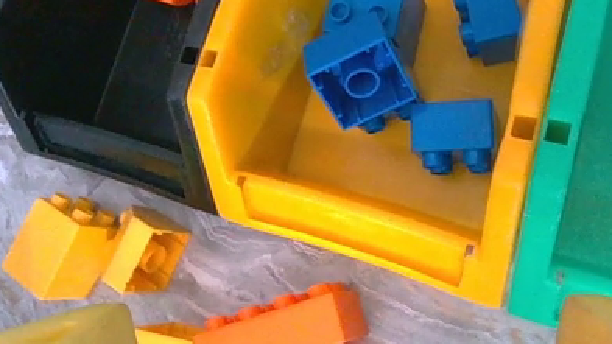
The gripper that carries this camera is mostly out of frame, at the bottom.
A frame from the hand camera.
**Tell me if the black bin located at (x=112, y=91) is further right than the fingers.**
No.

**i need the depth for the black bin**
33.2 cm.

